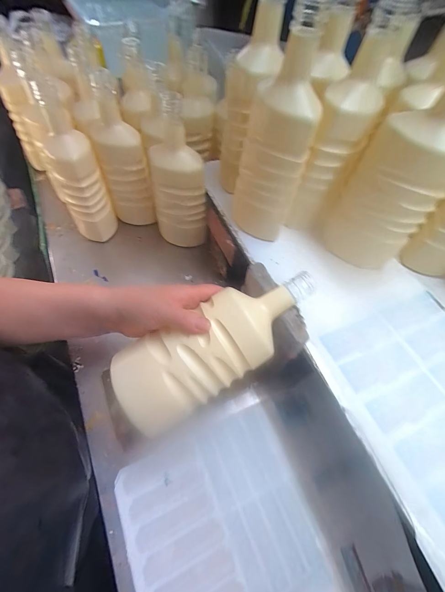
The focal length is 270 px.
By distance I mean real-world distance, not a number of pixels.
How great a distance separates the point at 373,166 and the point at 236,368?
29.2 centimetres

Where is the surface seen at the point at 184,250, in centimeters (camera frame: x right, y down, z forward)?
(-8.0, -9.6, 56.7)

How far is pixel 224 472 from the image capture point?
0.360 metres

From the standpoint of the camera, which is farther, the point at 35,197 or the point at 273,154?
the point at 35,197

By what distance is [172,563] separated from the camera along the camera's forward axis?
312mm

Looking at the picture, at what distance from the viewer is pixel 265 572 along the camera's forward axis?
0.310 meters

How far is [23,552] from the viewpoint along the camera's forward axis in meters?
0.198

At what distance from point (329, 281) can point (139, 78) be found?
0.445 meters

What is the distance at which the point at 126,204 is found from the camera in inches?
20.95

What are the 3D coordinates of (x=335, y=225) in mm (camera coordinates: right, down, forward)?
(165, -103, 397)

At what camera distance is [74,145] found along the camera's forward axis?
41.2cm

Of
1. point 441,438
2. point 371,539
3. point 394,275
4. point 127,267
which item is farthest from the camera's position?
point 127,267

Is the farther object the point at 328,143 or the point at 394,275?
the point at 394,275

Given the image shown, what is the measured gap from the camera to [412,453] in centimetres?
27.6

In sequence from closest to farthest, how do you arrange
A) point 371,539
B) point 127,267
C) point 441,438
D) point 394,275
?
point 441,438
point 371,539
point 394,275
point 127,267

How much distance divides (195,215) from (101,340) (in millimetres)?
279

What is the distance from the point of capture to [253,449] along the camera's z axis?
1.247 feet

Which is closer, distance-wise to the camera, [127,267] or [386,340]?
[386,340]

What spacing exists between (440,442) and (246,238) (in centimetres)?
33.9

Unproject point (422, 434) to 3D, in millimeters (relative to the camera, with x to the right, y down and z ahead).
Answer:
(211, 146, 286)

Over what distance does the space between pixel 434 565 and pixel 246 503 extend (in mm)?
192

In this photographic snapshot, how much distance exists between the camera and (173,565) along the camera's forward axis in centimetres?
31.1

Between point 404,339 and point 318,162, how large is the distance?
25.6cm
